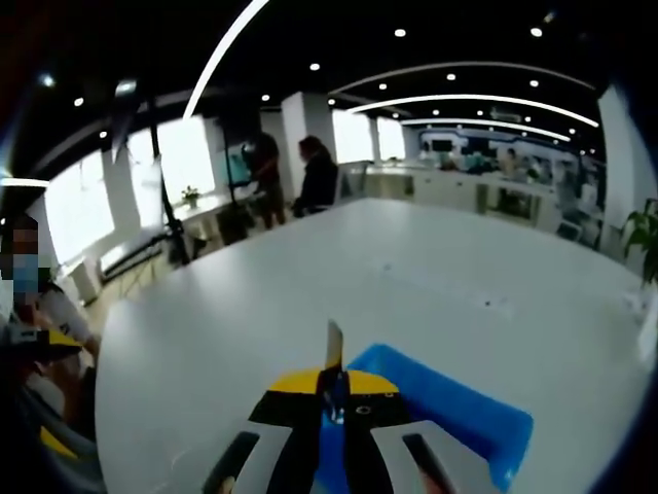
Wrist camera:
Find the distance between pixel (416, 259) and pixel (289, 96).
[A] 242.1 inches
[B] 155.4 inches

B

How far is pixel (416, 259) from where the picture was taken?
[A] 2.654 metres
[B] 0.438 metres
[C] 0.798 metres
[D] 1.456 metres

B

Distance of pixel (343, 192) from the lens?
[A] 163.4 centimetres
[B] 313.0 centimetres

A

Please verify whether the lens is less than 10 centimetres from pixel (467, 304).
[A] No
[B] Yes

A

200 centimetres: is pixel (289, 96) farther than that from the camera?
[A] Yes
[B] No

A

